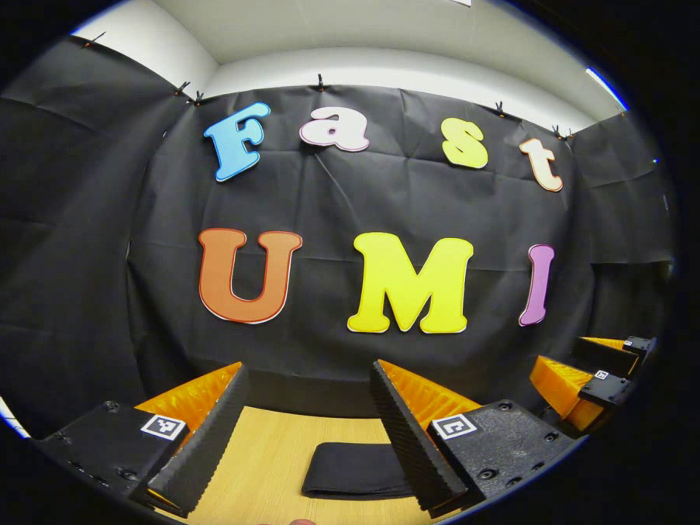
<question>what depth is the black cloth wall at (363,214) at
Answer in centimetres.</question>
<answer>About 58.6 centimetres from the camera.</answer>
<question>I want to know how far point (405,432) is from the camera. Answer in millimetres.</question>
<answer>74 millimetres.</answer>
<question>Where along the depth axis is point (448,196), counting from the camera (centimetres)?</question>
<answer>Somewhere near 61.3 centimetres.</answer>
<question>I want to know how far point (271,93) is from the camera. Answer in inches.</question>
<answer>Depth: 26.8 inches.</answer>
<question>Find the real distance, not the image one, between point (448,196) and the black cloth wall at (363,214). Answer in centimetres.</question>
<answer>That's roughly 24.6 centimetres.</answer>
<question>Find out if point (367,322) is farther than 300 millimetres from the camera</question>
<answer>yes</answer>
